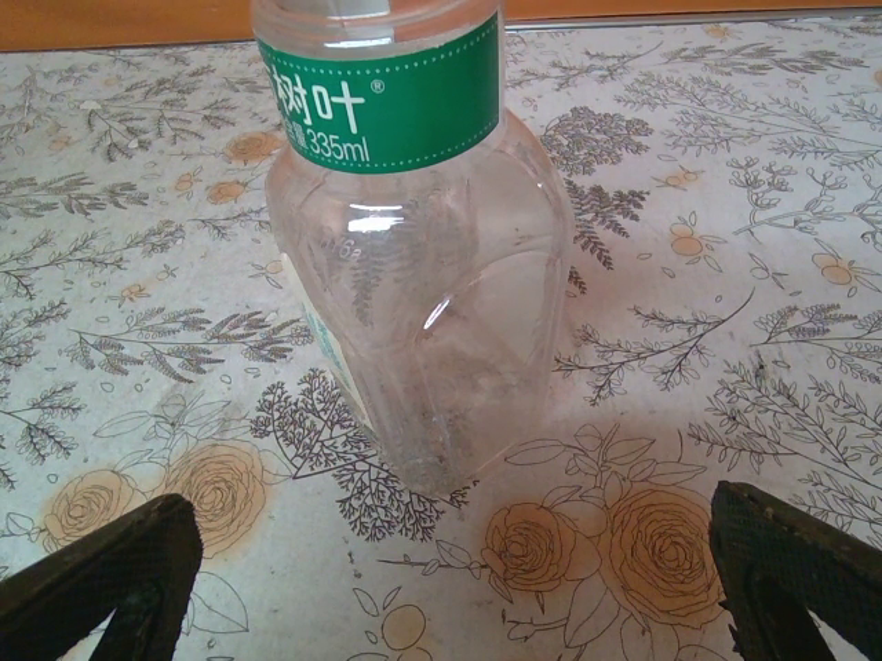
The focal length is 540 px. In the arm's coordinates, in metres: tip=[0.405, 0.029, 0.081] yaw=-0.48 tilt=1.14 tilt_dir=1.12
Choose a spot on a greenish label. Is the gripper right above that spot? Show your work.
Greenish label: at (400, 113)
Spot straight below the gripper: (468, 606)
Error right in the image ≈ -0.004 m
Error up in the image ≈ 0.041 m
Image right, in the arm's axes = (cos(yaw), sin(yaw)) = (cos(-0.48), sin(-0.48)) = (0.887, -0.462)
Image up, in the arm's axes = (-sin(yaw), cos(yaw)) = (0.462, 0.887)
Move = error right × image right + error up × image up = -0.004 × (0.887, -0.462) + 0.041 × (0.462, 0.887) = (0.015, 0.038) m
New position = tip + move = (0.405, 0.029) + (0.015, 0.038) = (0.420, 0.067) m
Distance to move = √(0.015² + 0.038²) = 0.041 m
Lined up (within 0.02 m)? 0.041 ≥ 0.02, so no
